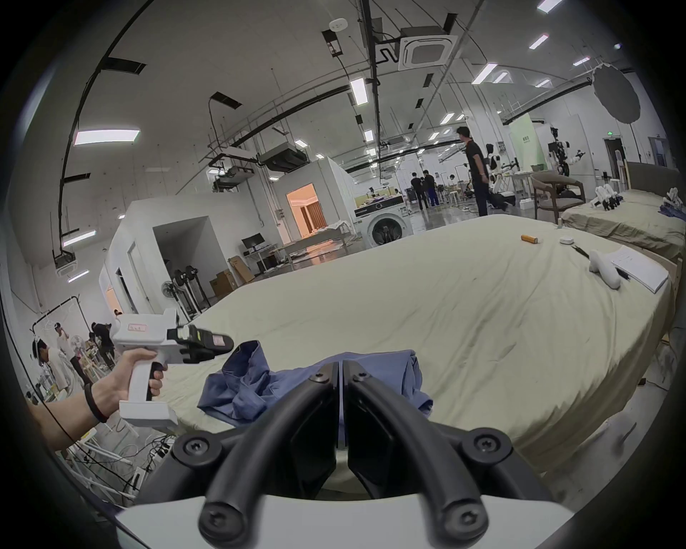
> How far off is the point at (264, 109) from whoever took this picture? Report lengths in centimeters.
493.7 centimeters.
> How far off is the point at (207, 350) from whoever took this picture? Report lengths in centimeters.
29.5 centimeters.
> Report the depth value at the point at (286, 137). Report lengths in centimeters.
722.8 centimeters.
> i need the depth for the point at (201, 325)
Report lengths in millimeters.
903 millimeters.
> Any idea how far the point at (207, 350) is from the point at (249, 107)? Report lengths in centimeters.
739.2 centimeters.
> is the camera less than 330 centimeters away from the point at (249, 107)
Nope.
